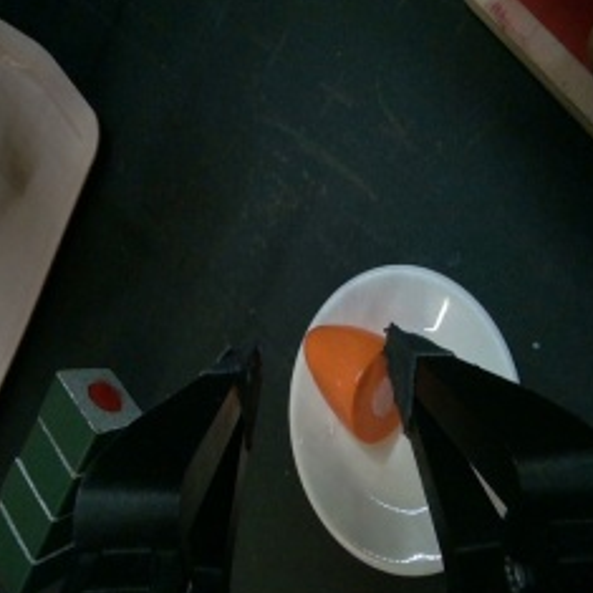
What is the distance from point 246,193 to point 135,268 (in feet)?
0.27

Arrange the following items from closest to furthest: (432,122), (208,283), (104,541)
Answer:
(104,541) → (432,122) → (208,283)

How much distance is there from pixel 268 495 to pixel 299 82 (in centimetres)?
16.2

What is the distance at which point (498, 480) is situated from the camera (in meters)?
0.07

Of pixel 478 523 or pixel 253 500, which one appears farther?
pixel 253 500

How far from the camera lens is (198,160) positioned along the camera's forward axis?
234mm

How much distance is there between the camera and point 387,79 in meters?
0.19

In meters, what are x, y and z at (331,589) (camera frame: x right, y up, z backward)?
(0.016, -0.101, -0.180)

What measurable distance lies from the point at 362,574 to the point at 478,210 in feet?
0.43

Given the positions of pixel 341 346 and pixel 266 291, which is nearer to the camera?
pixel 341 346

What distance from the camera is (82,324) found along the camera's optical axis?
0.26 meters

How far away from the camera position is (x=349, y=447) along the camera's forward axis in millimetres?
178

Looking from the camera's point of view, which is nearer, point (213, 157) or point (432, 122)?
point (432, 122)

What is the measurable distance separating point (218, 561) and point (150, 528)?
0.121 ft

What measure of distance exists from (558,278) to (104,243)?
0.824 feet

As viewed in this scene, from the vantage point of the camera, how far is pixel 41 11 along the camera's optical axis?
307 millimetres

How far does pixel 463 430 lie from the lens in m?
0.09

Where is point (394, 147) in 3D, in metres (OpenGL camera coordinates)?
(0.047, 0.053, -0.189)

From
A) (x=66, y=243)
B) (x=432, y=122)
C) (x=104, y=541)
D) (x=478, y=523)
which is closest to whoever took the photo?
(x=104, y=541)

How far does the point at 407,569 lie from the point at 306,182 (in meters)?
0.14

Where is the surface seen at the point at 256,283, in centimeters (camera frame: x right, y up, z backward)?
(-2.1, 0.5, -21.1)

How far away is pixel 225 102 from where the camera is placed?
23.0 centimetres

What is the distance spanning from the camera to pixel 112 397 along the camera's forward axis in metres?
0.23
